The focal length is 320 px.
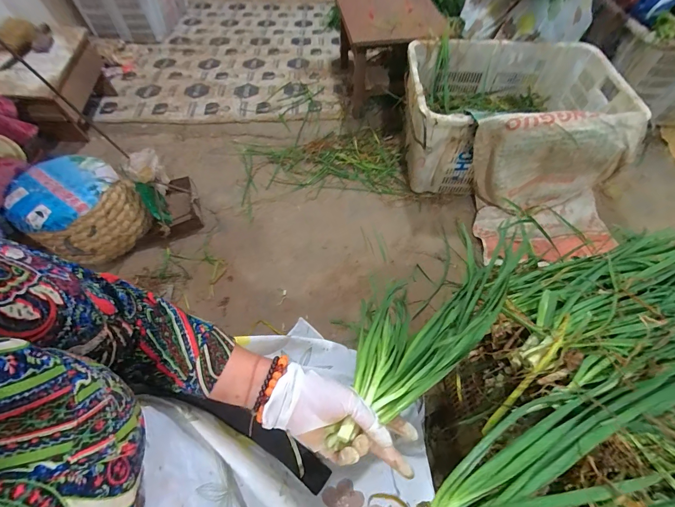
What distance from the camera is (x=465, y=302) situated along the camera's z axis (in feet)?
1.625

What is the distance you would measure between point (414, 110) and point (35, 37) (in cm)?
161.2

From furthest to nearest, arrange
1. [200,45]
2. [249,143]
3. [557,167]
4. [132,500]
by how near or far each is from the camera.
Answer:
[200,45]
[249,143]
[557,167]
[132,500]

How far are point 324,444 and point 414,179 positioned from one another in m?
1.048

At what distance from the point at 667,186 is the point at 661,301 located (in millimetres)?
1258

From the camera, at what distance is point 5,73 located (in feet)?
4.128

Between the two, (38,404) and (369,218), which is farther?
(369,218)

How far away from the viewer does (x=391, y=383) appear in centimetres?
37.6

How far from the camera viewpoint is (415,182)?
122.2 centimetres

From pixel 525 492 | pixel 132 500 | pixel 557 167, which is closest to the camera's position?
pixel 132 500

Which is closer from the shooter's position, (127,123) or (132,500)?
(132,500)

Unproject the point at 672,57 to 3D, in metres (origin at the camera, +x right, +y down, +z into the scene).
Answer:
(1.305, -0.764, 1.247)

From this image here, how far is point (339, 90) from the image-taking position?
1695mm

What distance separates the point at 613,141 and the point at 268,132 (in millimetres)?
1341

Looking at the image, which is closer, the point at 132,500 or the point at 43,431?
the point at 43,431

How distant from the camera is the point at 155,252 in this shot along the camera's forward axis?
3.678 feet

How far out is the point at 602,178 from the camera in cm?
109.5

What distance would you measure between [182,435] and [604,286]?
58.8cm

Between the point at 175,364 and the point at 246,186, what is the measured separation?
1.131m

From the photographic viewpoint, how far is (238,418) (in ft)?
1.271

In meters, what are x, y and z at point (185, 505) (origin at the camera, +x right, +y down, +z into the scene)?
(-0.130, 0.214, 0.272)

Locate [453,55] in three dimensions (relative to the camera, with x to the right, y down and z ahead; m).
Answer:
(0.471, -0.800, 1.296)

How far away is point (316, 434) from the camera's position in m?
0.330
